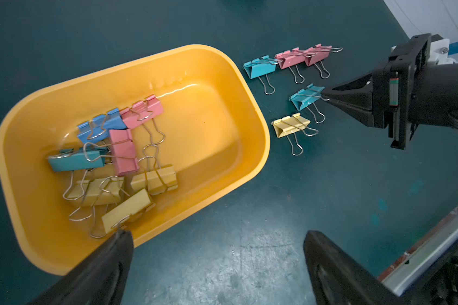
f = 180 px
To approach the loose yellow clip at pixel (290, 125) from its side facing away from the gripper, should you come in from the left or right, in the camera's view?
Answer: Right
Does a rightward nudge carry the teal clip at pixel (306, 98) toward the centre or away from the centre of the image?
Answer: Away from the centre
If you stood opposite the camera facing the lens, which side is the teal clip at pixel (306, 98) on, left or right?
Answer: Left
